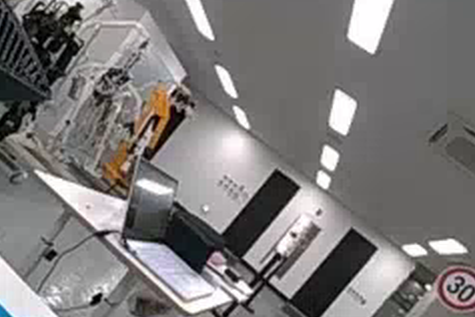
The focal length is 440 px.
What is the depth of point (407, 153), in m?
4.86
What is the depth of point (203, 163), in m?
8.94
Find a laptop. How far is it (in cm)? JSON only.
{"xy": [155, 185], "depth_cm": 131.6}
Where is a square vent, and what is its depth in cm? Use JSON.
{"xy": [471, 149], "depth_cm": 375.4}
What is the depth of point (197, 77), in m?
8.29
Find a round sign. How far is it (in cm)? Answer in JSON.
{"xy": [459, 285], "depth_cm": 429.2}
